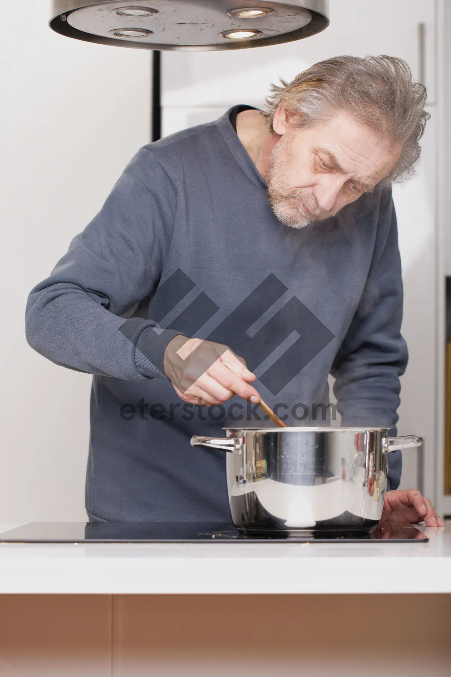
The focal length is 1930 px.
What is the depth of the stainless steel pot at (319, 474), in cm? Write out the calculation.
Edges: (190, 442), (422, 442)
True span ≈ 32.3 cm
Span in pixels = 422 − 190 = 232 px
Depth = focal length × true span ÷ span in pixels = 1930 × 32.3 ÷ 232 = 268.7 cm
